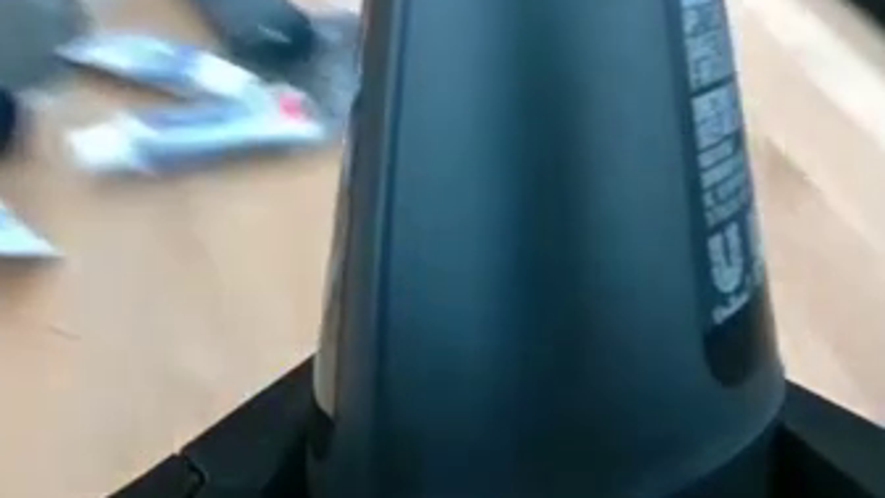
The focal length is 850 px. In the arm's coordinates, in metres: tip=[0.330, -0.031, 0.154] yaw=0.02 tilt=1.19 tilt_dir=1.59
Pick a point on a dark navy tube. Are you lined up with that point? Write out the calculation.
Dark navy tube: pixel (546, 151)
Going straight down, the gripper lands at: (514, 377)
Error right in the image ≈ -0.001 m
Error up in the image ≈ -0.015 m, ignoring height (the point only appears above the landing spot because of the viewpoint)
Image right, in the arm's axes = (cos(yaw), sin(yaw)) = (cos(0.02), sin(0.02)) = (1.000, 0.020)
Image up, in the arm's axes = (-sin(yaw), cos(yaw)) = (-0.020, 1.000)
Move = error right * image right + error up * image up = -0.001 * (1.000, 0.020) + (-0.015) * (-0.020, 1.000) = (-0.001, -0.015) m
Goal = tip + move = (0.330, -0.031) + (-0.001, -0.015) = (0.329, -0.046) m
Distance to move = sqrt((-0.001)^2 + (-0.015)^2) = 0.015 m
Lined up (within 0.02 m)? 0.015 < 0.02, so yes
